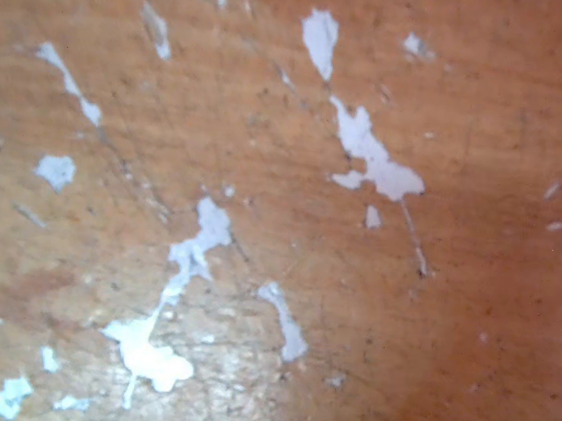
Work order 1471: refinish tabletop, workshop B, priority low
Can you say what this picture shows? It shows a scratched, brown wood-look surface with irregular white patches scattered across it.
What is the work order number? 1471
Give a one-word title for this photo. Worn
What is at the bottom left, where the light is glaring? Irregular white patches
How far is the surface among white flecks seen at (x=362, y=149) from me, looking through this camera (centimetres)? 8.2 centimetres
